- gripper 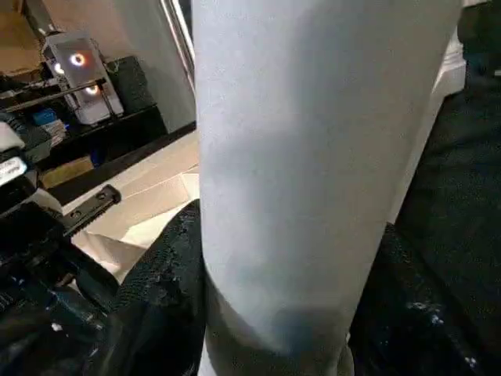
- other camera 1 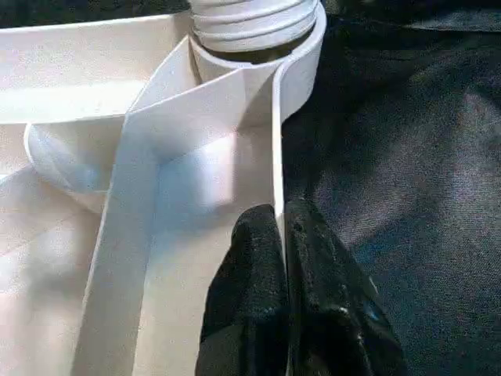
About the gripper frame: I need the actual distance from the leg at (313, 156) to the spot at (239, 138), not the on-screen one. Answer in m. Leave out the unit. 0.012
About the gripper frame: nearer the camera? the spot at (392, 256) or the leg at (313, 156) leg at (313, 156)
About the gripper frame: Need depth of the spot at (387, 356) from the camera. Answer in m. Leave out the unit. 0.065
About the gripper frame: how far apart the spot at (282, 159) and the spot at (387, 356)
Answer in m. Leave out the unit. 0.050
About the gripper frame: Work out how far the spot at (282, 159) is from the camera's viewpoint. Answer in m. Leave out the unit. 0.049
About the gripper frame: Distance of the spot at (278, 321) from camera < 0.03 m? No
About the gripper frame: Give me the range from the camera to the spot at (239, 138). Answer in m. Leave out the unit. 0.051
